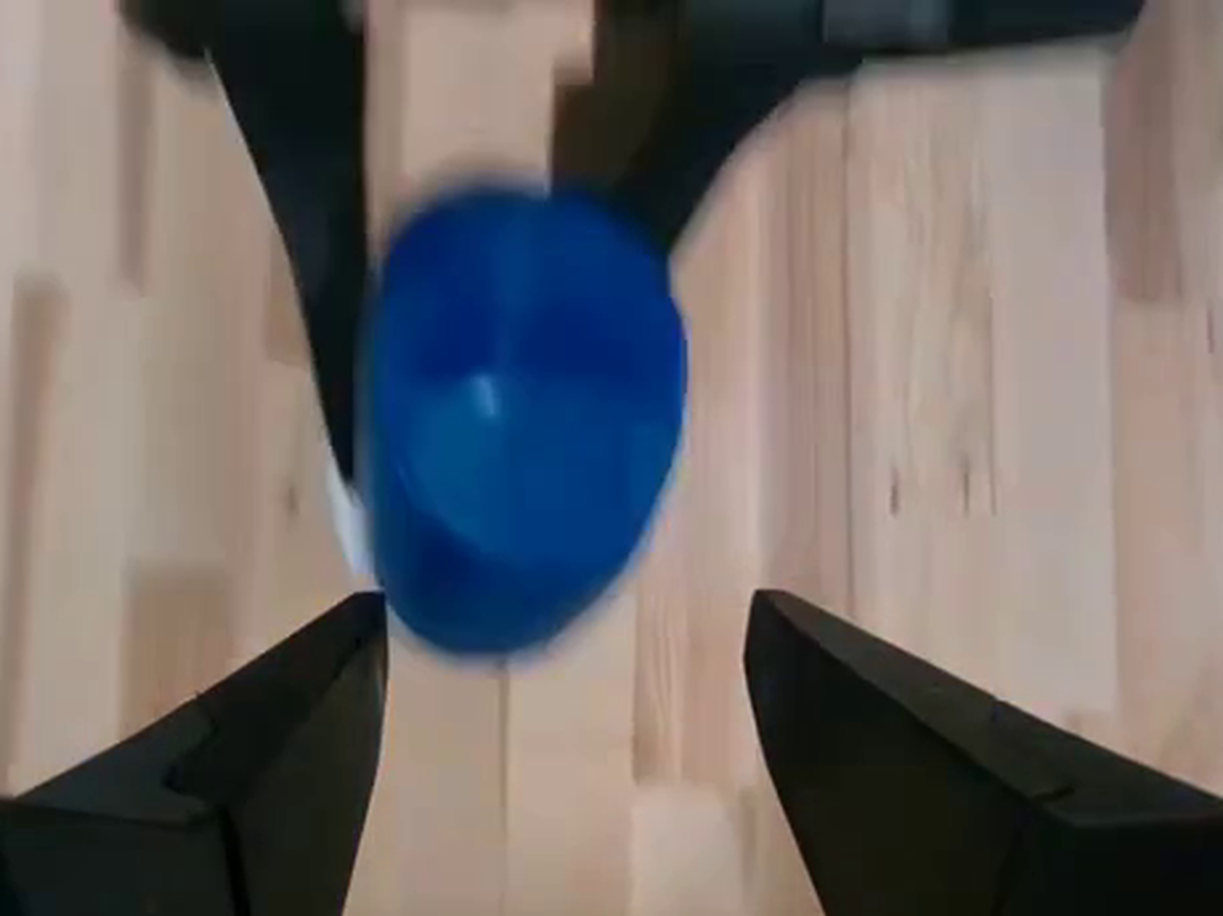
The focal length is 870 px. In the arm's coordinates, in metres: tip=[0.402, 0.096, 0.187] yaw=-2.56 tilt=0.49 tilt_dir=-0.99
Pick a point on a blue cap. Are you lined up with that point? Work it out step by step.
Blue cap: pixel (521, 412)
Spot straight below the gripper: (525, 606)
Gap right in the picture: about -0.007 m
Gap up in the picture: about 0.025 m
Picture right, in the arm's axes = (cos(yaw), sin(yaw)) = (cos(-2.56), sin(-2.56)) = (-0.836, -0.549)
Picture up, in the arm's axes = (-sin(yaw), cos(yaw)) = (0.549, -0.836)
Move = gap right * picture right + gap up * picture up = -0.007 * (-0.836, -0.549) + 0.025 * (0.549, -0.836) = (0.020, -0.017) m
New position = tip + move = (0.402, 0.096) + (0.020, -0.017) = (0.422, 0.079) m
Distance to move = sqrt(0.020^2 + (-0.017)^2) = 0.026 m
Lined up (within 0.02 m)? 0.026 >= 0.02, so no
